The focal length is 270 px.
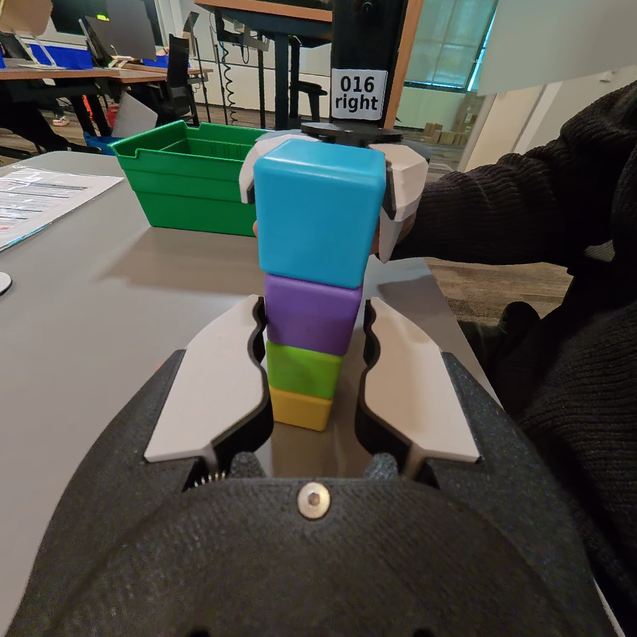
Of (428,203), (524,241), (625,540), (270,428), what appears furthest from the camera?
(524,241)

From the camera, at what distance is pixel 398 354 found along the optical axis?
0.295ft

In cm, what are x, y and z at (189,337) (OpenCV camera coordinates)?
(-11.8, 1.8, 24.5)

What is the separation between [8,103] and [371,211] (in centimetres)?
276.7

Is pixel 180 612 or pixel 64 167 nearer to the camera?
pixel 180 612

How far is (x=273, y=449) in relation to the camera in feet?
0.592

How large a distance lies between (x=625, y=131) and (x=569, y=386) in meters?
0.239

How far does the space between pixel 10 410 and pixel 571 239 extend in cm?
53.9

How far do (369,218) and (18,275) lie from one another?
39.0 cm

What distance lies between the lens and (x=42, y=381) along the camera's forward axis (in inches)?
7.93

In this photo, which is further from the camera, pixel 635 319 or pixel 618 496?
pixel 635 319

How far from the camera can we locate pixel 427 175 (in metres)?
3.465

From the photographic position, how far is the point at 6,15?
149.7 cm

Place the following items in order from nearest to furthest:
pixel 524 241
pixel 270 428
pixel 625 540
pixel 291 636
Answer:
pixel 291 636 → pixel 270 428 → pixel 625 540 → pixel 524 241

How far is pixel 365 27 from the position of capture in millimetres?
167

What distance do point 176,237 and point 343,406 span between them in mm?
329

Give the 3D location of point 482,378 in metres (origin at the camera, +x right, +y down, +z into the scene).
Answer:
(0.148, 0.054, 0.240)

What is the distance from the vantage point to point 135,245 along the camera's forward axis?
0.350 metres

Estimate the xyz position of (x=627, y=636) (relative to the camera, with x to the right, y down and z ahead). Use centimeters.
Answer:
(19.2, 19.7, 16.6)

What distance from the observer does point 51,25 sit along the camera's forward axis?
13.607ft

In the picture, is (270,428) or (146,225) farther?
(146,225)

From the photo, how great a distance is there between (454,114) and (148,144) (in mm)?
6305

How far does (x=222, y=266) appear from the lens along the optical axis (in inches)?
13.09

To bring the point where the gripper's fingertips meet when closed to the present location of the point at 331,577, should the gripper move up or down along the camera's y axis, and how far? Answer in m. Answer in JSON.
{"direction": "down", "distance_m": 0.050}

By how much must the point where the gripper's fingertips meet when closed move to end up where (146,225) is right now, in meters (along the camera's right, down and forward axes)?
(-0.251, -0.128, 0.249)

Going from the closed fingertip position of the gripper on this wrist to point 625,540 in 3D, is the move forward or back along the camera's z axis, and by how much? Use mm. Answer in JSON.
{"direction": "forward", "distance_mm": 24}

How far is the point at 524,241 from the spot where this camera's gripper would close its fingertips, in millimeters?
299
